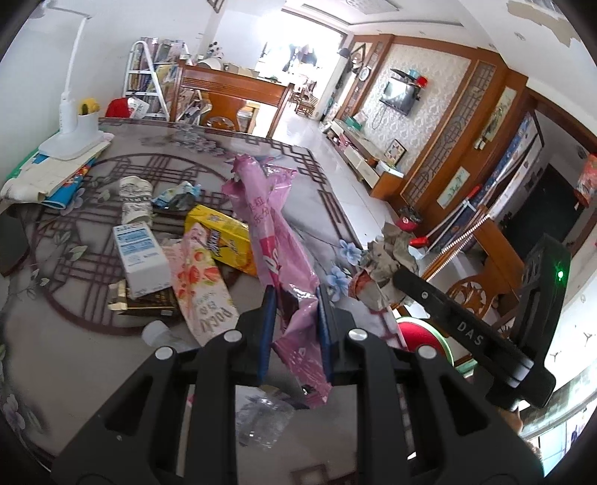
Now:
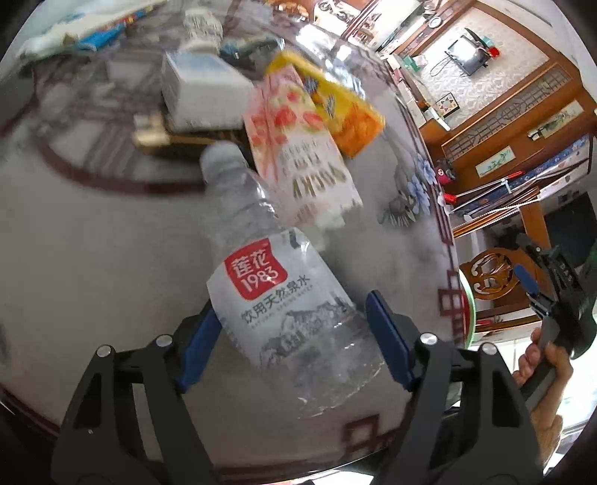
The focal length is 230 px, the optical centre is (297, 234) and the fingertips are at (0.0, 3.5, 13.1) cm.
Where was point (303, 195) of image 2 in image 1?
[206, 332]
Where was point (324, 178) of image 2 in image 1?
[218, 318]
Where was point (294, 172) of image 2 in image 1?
[200, 317]
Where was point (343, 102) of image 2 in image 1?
[241, 242]
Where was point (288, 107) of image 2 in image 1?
[195, 267]
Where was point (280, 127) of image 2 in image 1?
[191, 283]
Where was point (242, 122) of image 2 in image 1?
[170, 283]
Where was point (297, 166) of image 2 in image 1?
[201, 312]
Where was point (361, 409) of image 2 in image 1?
[304, 461]
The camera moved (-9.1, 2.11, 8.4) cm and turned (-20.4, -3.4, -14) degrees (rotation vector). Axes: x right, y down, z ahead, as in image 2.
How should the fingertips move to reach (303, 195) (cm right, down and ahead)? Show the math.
In image 1: (206, 332)
Lens distortion: too large to triangulate
Depth ≈ 14.6 cm
Right of the camera = (x − centre x) × depth ÷ focal length = (303 − 297) × 14.6 ÷ 230 = 0.4 cm
Down from the camera = (y − centre y) × depth ÷ focal length = (195 − 234) × 14.6 ÷ 230 = -2.5 cm
From the fingertips = (right, down, depth) − fingertips = (0.4, -2.5, 14.6) − (0.0, 3.5, 13.1) = (0.4, -6.0, 1.5) cm
Would closing now pinch that exact spot? no
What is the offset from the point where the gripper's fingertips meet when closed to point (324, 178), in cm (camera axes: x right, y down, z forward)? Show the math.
In image 1: (218, 318)
Lens distortion: too large to triangulate
Depth ≈ 14.6 cm
Right of the camera = (x − centre x) × depth ÷ focal length = (324 − 297) × 14.6 ÷ 230 = 1.7 cm
Down from the camera = (y − centre y) × depth ÷ focal length = (178 − 234) × 14.6 ÷ 230 = -3.6 cm
From the fingertips = (right, down, depth) − fingertips = (1.7, -3.6, 14.6) − (0.0, 3.5, 13.1) = (1.7, -7.1, 1.5) cm
Would closing now pinch that exact spot? no
